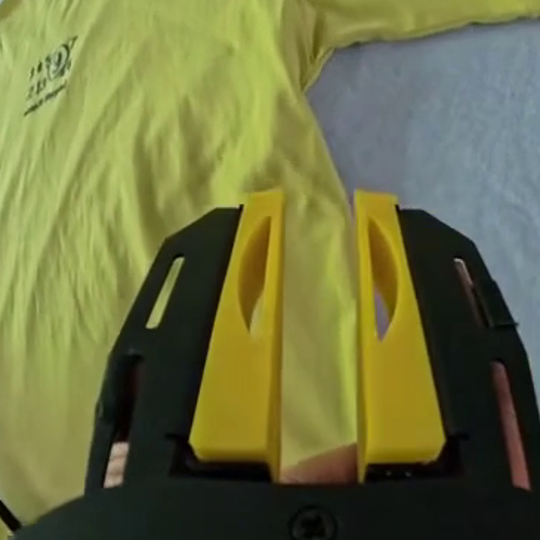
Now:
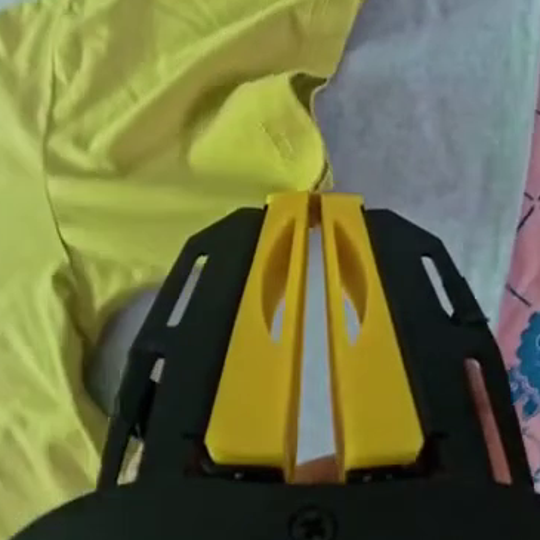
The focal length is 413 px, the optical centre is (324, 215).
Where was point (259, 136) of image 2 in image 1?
out of view
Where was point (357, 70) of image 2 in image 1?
out of view
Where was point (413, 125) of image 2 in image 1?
out of view
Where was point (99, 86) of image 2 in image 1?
out of view
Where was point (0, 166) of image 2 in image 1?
out of view
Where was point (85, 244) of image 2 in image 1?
out of view
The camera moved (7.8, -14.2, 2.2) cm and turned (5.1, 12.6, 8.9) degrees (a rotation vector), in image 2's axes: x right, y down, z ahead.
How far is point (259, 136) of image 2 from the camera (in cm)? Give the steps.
In image 1: out of view, so can't triangulate
Depth by eye ≈ 23.3 cm
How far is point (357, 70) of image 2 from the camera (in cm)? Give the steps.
In image 1: out of view, so can't triangulate
Depth by eye ≈ 24.5 cm
